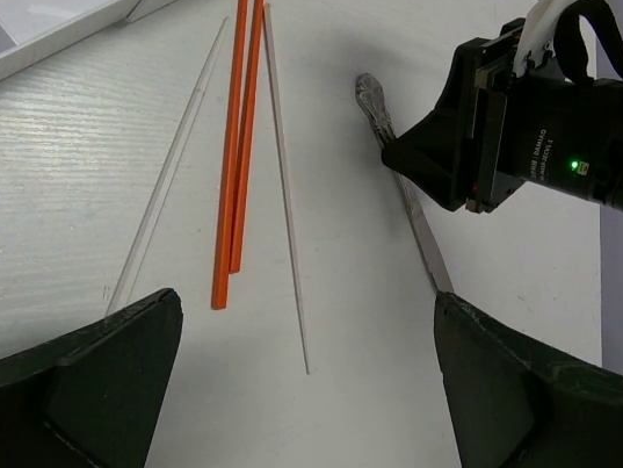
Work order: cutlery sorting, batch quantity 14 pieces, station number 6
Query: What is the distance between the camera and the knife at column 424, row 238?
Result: 37.5 cm
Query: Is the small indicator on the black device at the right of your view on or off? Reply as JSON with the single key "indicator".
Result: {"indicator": "on"}
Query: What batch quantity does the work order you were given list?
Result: The work order lists a batch quantity of 14 pieces.
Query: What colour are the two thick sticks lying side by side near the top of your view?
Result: Orange
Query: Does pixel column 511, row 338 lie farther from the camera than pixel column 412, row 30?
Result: nope
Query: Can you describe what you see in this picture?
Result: Several long thin sticks and a metal knife with an ornate handle lie on a pale tabletop, with my gripper's jaws at the bottom and another robot gripper reaching in from the right.
